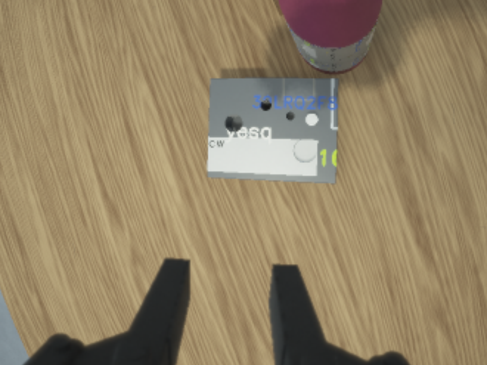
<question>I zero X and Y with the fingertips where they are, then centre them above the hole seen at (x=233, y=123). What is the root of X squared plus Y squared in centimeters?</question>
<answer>7 cm</answer>
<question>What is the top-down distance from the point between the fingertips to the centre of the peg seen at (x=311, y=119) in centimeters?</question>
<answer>6 cm</answer>
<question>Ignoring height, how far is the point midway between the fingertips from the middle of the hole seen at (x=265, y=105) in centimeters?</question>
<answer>7 cm</answer>
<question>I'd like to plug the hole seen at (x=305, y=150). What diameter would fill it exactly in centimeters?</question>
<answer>2 cm</answer>
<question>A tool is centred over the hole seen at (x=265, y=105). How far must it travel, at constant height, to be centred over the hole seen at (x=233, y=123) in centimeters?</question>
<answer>3 cm</answer>
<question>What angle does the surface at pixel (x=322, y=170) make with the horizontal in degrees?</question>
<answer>0°</answer>
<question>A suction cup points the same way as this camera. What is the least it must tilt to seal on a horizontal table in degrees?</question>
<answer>14°</answer>
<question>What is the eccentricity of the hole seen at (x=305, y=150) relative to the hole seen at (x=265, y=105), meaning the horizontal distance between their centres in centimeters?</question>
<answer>4 cm</answer>
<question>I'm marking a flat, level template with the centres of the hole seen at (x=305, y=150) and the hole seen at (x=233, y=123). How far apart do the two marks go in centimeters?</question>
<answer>6 cm</answer>
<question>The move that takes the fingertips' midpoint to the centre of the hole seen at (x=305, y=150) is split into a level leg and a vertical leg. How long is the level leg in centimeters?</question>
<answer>4 cm</answer>
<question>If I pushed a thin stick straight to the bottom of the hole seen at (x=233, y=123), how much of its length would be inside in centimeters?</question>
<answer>2 cm</answer>
